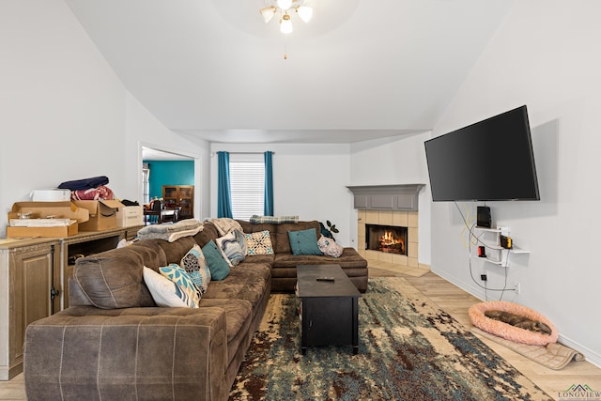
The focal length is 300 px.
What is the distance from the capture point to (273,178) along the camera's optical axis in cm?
611

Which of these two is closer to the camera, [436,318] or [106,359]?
[106,359]

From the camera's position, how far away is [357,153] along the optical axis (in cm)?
595

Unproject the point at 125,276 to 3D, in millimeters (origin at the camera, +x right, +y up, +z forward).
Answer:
(-997, -433, 1701)

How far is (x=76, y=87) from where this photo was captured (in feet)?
10.2

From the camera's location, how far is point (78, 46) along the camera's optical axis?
10.2ft

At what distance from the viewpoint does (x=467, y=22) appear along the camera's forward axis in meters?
3.18

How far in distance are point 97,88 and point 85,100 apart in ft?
0.84

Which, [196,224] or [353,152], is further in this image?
[353,152]

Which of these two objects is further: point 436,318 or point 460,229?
point 460,229

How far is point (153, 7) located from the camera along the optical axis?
119 inches

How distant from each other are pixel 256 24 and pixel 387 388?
136 inches

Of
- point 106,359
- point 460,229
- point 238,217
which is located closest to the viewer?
point 106,359

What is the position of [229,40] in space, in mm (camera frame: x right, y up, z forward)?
(-799, 1800, 3371)

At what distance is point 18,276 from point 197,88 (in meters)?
2.82

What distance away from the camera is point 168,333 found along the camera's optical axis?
4.71ft

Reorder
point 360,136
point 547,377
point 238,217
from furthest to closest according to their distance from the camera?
1. point 238,217
2. point 360,136
3. point 547,377

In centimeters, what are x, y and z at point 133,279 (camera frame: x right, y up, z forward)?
(-97, -46, 175)

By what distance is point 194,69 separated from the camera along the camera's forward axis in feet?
12.1

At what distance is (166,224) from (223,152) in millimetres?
3428

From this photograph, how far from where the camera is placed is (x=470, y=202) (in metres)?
3.83

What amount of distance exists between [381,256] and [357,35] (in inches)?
150

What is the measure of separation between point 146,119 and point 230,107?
1.21 metres
